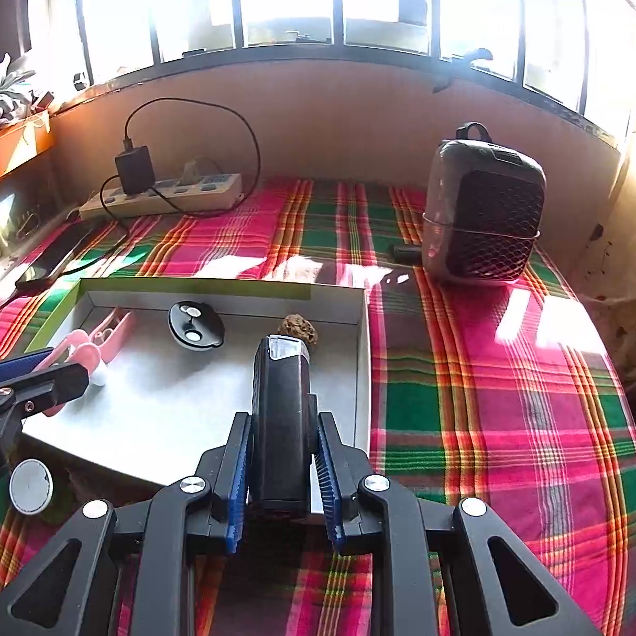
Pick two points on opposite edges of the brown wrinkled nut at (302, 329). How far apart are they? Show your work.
Actual span ≈ 2.5 cm
Endpoints: (282, 321), (318, 337)
Apparent span = sqrt((318 - 282)^2 + (337 - 321)^2) = 39 px
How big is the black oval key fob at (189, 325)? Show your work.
Actual span ≈ 3.9 cm
Endpoints: (168, 325), (223, 325)
Apparent span = 223 - 168 = 55 px
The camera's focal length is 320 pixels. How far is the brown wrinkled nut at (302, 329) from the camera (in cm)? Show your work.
Depth = focal length * actual span / apparent span = 320 * 2.5 / 39 = 20.5 cm
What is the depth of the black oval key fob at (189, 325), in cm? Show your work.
Depth = focal length * actual span / apparent span = 320 * 3.9 / 55 = 22.7 cm
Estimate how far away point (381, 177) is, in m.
0.430
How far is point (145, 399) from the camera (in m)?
0.200
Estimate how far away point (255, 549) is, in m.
0.138
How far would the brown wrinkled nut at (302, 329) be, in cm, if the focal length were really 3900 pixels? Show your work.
Depth = focal length * actual span / apparent span = 3900 * 2.5 / 39 = 250.0 cm
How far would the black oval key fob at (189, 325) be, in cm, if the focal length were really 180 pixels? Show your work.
Depth = focal length * actual span / apparent span = 180 * 3.9 / 55 = 12.8 cm
